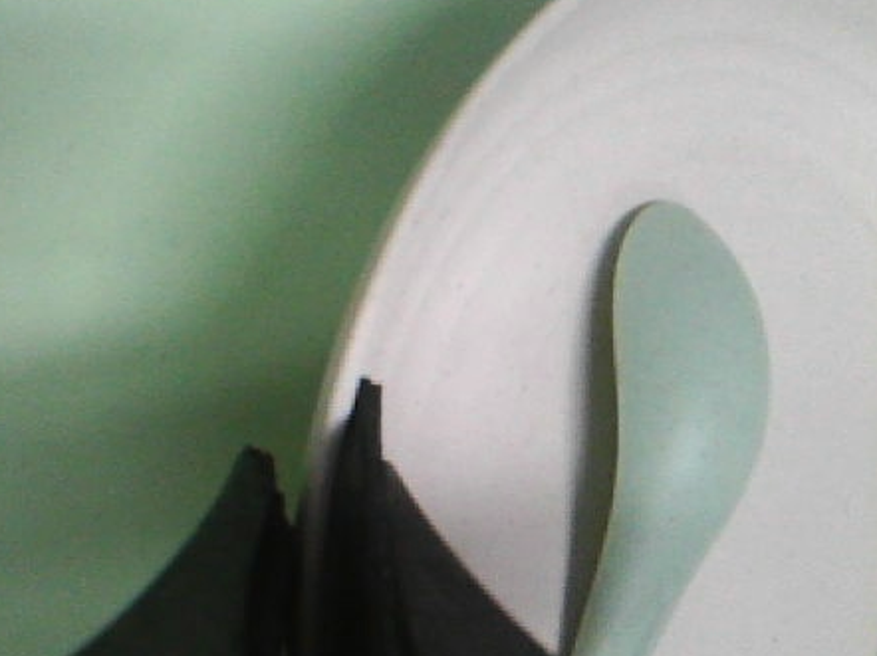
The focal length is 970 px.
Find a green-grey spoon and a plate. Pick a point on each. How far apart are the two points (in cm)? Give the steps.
Green-grey spoon: at (691, 351), depth ≈ 19.2 cm
Plate: at (752, 72), depth ≈ 19.1 cm
Difference across the image ≈ 5.6 cm
Depth difference = 19.2 - 19.1 = 0.1 cm
Straight-line distance = √(difference across the image² + depth difference²) = √(5.6² + 0.1²) = 5.6 cm
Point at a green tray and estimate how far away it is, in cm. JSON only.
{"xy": [74, 141], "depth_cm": 16.9}
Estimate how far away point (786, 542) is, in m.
0.207
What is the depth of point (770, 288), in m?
0.204
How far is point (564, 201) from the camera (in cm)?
17.9
